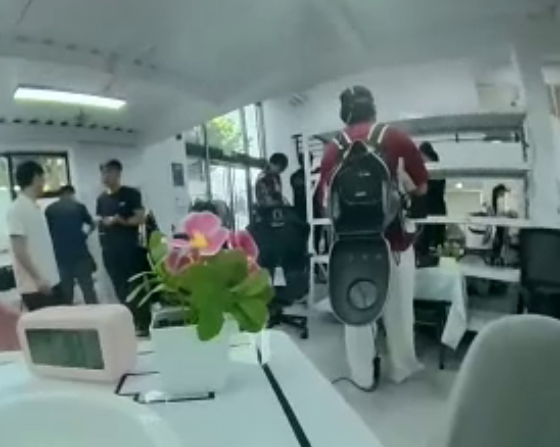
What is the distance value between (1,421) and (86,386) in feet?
0.481

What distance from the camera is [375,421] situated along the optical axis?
4.549 feet

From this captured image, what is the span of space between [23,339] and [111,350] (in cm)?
12.4

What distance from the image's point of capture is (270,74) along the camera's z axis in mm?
3928

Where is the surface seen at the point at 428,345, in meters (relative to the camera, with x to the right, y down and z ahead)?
(1.195, 0.862, 2.301)

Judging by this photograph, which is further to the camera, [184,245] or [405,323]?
[405,323]

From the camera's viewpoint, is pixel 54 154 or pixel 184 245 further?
pixel 54 154

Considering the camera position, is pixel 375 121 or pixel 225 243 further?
pixel 375 121

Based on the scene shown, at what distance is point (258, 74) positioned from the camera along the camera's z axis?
3842 millimetres

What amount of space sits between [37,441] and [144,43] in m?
3.528

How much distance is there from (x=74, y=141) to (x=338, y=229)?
4.418 metres

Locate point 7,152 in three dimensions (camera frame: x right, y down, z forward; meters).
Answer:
(-3.612, -1.318, 3.406)

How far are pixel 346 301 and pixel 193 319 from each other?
4.694ft

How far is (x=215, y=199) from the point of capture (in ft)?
18.601

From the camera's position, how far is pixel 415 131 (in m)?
3.136

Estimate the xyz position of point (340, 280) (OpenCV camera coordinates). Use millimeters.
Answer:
(309, 276, 1598)

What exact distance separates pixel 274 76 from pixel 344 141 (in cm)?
265.7

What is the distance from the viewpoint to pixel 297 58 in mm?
3532

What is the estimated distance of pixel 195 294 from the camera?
22.1 cm

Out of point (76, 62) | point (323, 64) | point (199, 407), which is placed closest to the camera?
point (199, 407)

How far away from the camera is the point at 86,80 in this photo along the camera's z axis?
2.936m

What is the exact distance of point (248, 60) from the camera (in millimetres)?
3504

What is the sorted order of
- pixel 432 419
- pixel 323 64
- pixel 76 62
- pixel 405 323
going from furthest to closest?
pixel 323 64 > pixel 76 62 > pixel 405 323 > pixel 432 419
